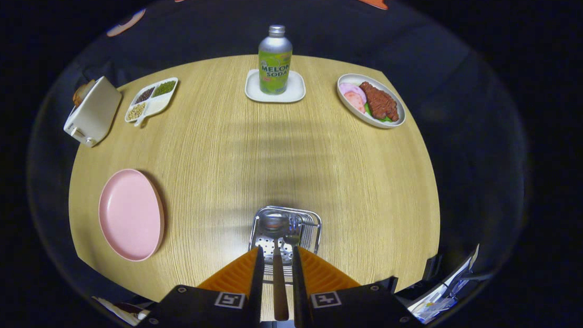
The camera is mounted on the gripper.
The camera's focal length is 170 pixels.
Estimate how far the spot at pixel (411, 199) lies from the wooden table located at (358, 194) in the physical scene. Answer in inches. Roughly is fine. Answer in a sentence.
The vector from the wooden table located at (358, 194) to the spot at pixel (411, 199) has a length of 6in.
Would you say the spot at pixel (347, 121) lies more than 34in from where the camera is?
No
how far past the spot at pixel (195, 166) is the spot at pixel (355, 80), depth-wise
Answer in inches. Roughly is fine. Answer in a sentence.
The additional distance from the camera to the spot at pixel (355, 80), beyond the spot at pixel (195, 166), is 5in.
What depth would a depth sensor at the camera report for the spot at pixel (232, 174)? Answer in inches. Roughly is fine. Answer in a sentence.
The spot at pixel (232, 174) lies at roughly 11in from the camera.
How far into the scene is the wooden table located at (358, 194), counting from the camera? Answer in inches. Roughly is fine. Answer in a sentence.
From the lens, the wooden table located at (358, 194) is about 12in away.
